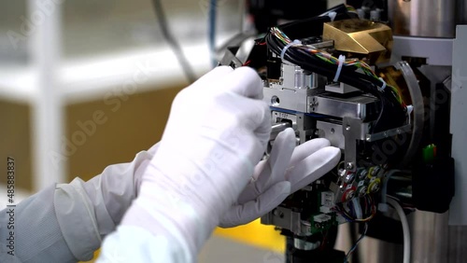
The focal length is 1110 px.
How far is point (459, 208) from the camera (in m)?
1.12
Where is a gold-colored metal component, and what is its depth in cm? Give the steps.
Position in the image: (360, 38)
Opposite edges: (324, 28), (391, 47)
Span in the image = √((391 - 324)² + (47 - 28)²) = 70 px
Real span ≈ 6.9 cm
Distance from the camera = focal length × real span / span in the image = 1110 × 6.9 / 70 = 109.4 cm
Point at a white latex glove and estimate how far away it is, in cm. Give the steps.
Position in the image: (204, 158)
Opposite edges: (162, 234), (248, 68)
Span in the image = √((248 - 162)² + (234 - 68)²) = 187 px
Real span ≈ 16.5 cm
Distance from the camera = focal length × real span / span in the image = 1110 × 16.5 / 187 = 97.9 cm
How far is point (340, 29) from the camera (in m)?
1.10
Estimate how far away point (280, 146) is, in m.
1.02
